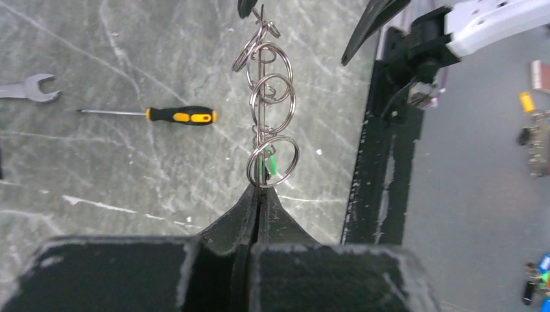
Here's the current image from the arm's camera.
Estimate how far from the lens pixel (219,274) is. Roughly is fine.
Around 0.05 meters.

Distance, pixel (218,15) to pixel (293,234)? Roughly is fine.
Around 0.50 meters.

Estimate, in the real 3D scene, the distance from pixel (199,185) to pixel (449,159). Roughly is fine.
Around 0.49 meters.

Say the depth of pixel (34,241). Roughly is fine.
Around 0.38 meters.

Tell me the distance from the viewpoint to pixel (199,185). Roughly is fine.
Around 0.44 meters.

